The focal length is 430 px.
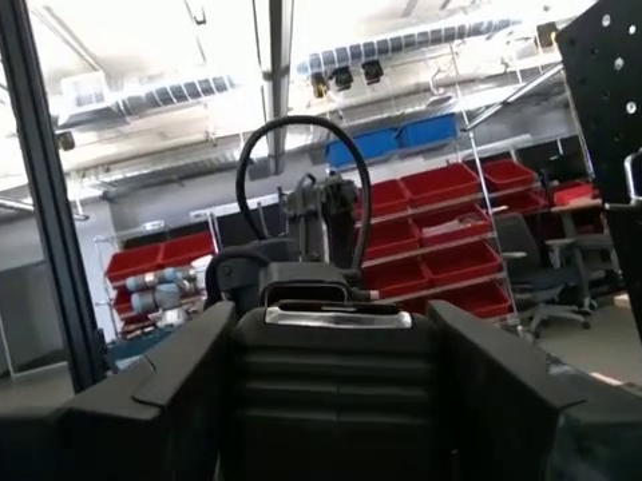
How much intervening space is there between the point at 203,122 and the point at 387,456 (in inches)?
164.33

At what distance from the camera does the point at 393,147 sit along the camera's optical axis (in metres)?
3.443

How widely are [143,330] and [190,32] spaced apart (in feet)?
7.181

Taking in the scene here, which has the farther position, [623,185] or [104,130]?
[104,130]

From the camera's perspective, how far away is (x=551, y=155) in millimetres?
4444

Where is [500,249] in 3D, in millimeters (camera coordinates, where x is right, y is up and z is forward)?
(1450, -72, 3608)

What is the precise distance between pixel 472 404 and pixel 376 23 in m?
3.719

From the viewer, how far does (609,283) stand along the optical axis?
3791mm

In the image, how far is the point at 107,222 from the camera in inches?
161.42

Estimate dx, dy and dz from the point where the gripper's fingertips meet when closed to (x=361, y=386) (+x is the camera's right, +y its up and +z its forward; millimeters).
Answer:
(5, -11, -21)

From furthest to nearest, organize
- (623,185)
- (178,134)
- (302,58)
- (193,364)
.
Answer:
(178,134), (302,58), (623,185), (193,364)

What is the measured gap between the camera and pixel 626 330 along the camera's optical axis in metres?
3.143

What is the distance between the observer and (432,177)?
355.2 centimetres

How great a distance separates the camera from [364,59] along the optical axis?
3.459 meters

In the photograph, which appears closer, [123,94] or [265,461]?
[265,461]

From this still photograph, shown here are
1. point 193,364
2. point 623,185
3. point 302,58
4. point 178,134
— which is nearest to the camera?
point 193,364

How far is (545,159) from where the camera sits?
14.553 ft

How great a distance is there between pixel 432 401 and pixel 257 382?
0.035 metres

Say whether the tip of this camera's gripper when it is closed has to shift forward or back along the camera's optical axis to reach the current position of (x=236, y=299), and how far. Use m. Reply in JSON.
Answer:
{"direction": "forward", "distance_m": 0.190}

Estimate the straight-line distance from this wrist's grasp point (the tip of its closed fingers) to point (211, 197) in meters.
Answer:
4.283

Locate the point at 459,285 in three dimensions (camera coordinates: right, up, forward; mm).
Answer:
(1058, -347, 3410)

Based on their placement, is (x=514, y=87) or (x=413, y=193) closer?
(x=413, y=193)

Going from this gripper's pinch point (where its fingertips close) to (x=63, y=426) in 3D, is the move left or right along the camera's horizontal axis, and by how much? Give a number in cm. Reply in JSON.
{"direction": "left", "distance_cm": 2.5}

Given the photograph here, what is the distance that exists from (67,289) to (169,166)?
376.9 centimetres

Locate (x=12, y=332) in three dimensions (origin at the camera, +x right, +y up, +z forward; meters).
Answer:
(-2.918, -0.867, 3.846)

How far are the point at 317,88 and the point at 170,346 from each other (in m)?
3.843

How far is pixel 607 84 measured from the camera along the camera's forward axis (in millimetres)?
291
